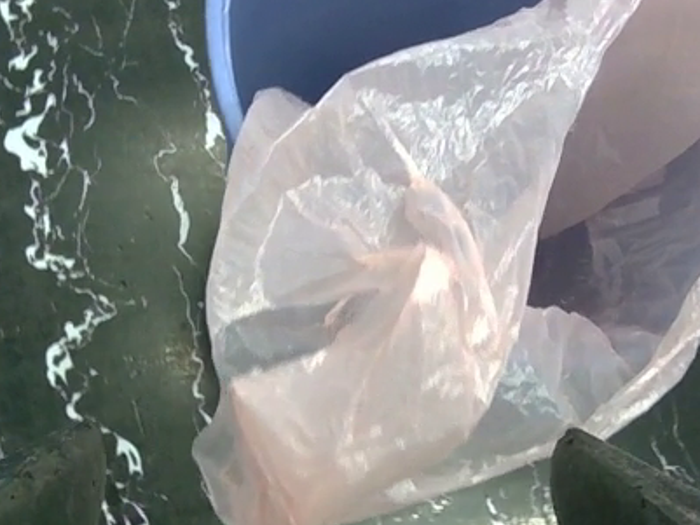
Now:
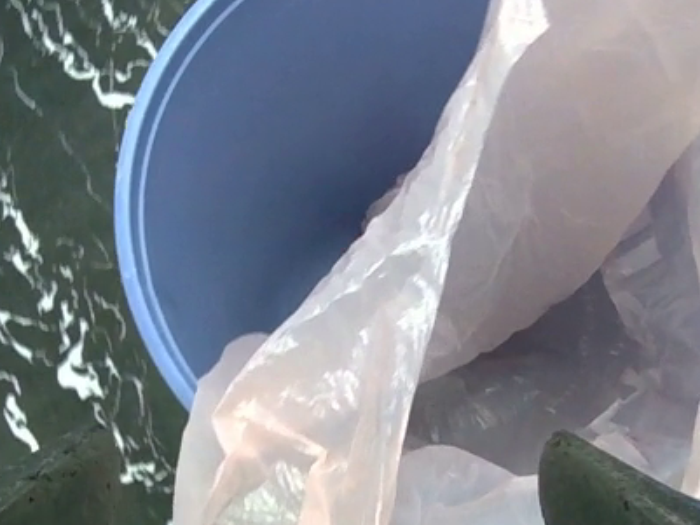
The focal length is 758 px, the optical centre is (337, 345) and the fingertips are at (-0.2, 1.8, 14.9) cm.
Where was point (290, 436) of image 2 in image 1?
[397, 148]
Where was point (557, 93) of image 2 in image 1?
[666, 13]
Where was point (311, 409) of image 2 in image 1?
[432, 135]
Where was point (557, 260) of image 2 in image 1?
[563, 190]
